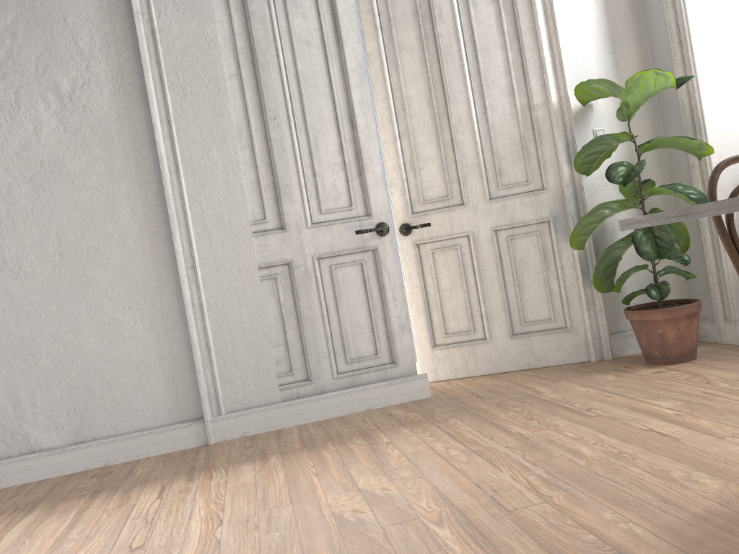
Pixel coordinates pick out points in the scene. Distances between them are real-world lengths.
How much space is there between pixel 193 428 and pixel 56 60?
6.71 feet

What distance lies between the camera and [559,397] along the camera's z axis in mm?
3121

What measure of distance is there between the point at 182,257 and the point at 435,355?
1671mm

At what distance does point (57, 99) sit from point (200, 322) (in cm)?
136

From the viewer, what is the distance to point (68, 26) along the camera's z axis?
3.33m

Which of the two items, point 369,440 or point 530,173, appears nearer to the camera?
point 369,440

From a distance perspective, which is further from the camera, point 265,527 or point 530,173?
point 530,173

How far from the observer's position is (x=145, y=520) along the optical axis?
234 centimetres

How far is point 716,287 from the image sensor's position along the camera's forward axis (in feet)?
12.2

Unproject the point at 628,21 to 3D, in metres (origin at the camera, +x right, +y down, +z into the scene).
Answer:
(1.59, -1.61, 3.94)

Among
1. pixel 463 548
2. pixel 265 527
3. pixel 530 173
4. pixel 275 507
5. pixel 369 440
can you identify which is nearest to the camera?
pixel 463 548

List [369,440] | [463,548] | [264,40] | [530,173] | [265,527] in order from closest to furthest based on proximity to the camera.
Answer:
[463,548]
[265,527]
[369,440]
[264,40]
[530,173]

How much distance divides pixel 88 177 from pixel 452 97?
2.16m

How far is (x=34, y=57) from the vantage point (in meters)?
3.29

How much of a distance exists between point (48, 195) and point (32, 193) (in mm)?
79

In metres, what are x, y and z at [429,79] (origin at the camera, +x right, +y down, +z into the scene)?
(0.37, -1.27, 4.00)

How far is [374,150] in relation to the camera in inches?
144

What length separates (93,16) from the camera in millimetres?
3348

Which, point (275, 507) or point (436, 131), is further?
point (436, 131)

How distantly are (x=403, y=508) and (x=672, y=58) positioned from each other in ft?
10.2

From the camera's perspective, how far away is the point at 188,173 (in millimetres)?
3425

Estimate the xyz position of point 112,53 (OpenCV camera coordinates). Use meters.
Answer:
(-1.35, -1.20, 3.36)

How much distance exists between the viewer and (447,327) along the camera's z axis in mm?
4054
